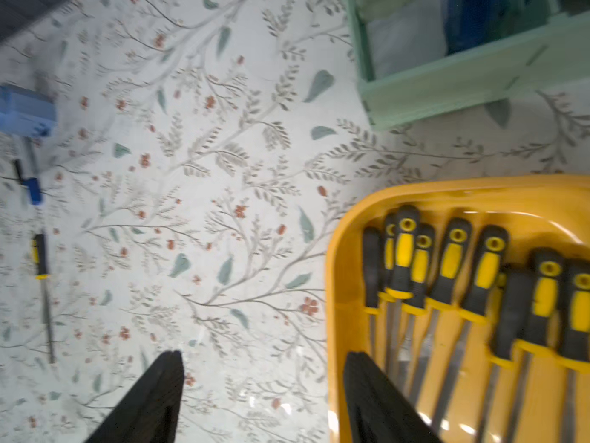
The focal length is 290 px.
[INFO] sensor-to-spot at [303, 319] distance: 10.7 in
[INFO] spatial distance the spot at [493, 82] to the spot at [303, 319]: 8.6 in
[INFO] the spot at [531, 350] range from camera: 8.0 in
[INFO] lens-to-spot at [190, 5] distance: 11.9 in
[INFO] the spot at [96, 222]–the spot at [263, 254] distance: 10.0 in
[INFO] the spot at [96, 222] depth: 14.3 in
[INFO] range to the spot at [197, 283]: 12.2 in
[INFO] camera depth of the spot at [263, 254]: 11.1 in
